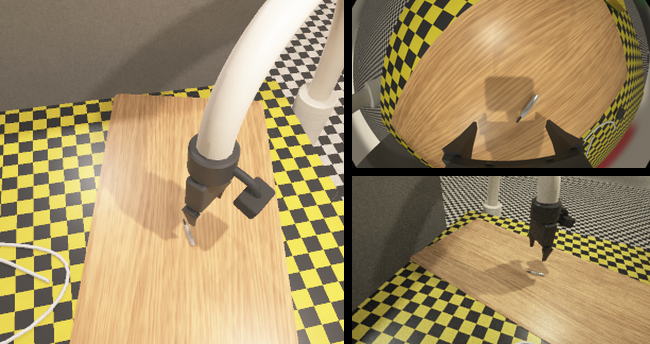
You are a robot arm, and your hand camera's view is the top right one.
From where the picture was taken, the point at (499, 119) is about 158 mm away.
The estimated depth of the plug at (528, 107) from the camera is 144 mm.
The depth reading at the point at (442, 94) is 147 mm.
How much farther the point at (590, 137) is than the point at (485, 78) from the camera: 44 mm.
